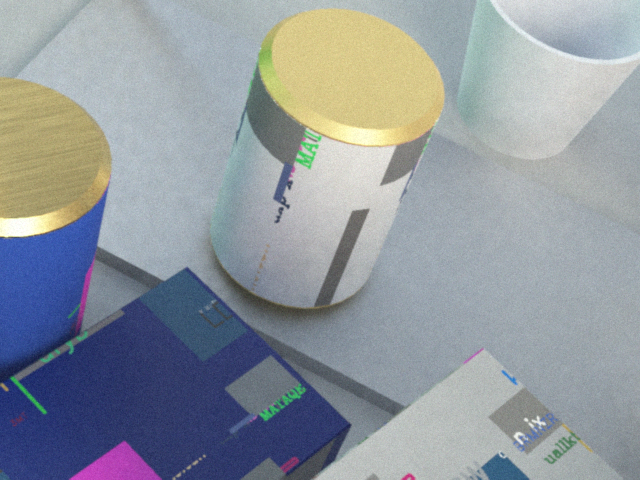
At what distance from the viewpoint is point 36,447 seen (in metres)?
0.48

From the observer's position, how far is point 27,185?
461 millimetres

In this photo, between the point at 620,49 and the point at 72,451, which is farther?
the point at 620,49

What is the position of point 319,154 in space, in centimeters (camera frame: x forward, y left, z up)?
(51.2, 0.0, 3.2)

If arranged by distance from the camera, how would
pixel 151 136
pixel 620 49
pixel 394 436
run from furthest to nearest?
pixel 620 49 > pixel 151 136 > pixel 394 436

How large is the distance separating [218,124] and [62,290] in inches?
6.93

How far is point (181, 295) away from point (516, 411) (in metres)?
0.19

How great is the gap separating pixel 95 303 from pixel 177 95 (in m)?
0.12

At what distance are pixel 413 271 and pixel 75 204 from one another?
19.9cm

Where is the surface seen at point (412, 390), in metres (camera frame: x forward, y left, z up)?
(0.574, -0.039, -0.063)

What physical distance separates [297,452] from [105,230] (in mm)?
144

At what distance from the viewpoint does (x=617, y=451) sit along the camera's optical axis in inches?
22.83

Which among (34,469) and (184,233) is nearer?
(34,469)

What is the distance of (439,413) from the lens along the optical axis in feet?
1.25

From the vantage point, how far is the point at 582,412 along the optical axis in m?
0.59

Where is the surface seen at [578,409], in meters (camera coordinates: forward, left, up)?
(0.589, -0.111, -0.073)

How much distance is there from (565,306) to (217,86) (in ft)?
0.64

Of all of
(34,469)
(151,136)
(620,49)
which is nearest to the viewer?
(34,469)

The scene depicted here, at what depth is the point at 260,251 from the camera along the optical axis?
56.1 cm

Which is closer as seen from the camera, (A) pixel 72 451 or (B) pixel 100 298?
(A) pixel 72 451

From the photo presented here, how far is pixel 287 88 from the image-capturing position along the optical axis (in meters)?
0.51

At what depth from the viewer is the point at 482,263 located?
630 millimetres

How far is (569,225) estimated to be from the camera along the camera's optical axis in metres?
0.66
